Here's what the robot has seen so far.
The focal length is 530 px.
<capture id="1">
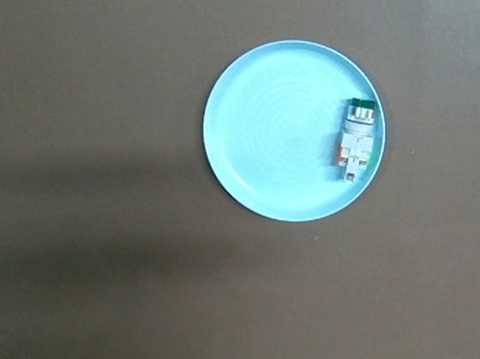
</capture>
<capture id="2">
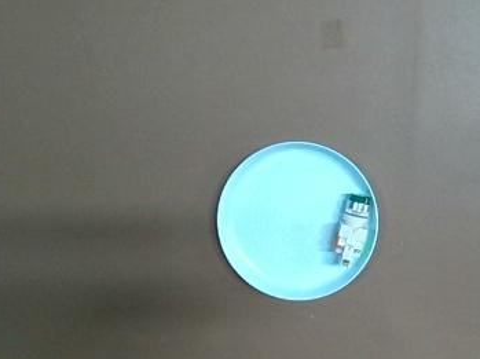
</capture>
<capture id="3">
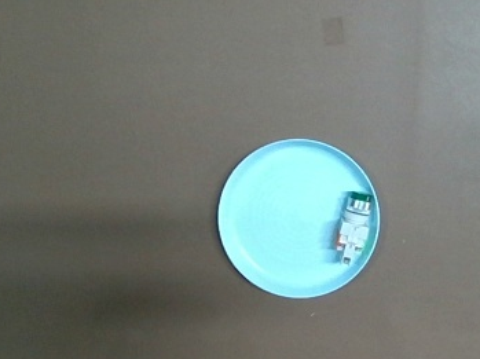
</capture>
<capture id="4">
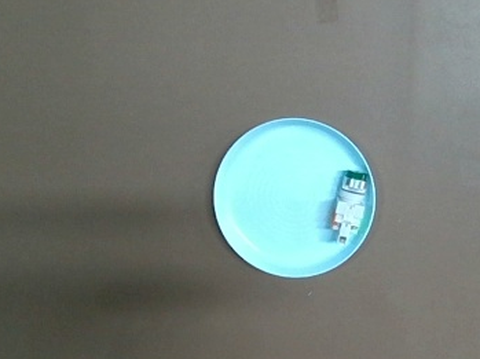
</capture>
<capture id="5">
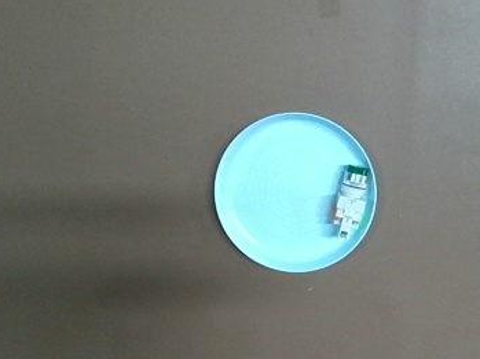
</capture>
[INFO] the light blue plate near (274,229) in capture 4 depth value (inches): 24.8
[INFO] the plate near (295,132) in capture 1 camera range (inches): 21.9
